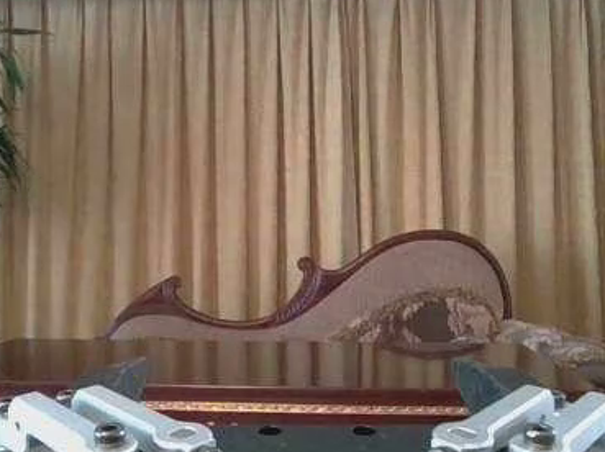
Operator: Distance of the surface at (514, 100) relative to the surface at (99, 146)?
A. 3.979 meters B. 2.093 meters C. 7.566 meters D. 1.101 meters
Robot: B.
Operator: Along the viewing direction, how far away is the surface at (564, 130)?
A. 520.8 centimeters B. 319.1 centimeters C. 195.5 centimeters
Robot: B.
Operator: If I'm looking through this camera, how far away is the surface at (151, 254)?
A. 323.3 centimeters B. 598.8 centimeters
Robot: A.
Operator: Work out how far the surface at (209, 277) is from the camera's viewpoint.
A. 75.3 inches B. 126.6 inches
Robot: B.
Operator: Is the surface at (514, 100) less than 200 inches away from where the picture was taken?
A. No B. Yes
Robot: B.
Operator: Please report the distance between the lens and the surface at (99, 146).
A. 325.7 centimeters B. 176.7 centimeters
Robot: A.
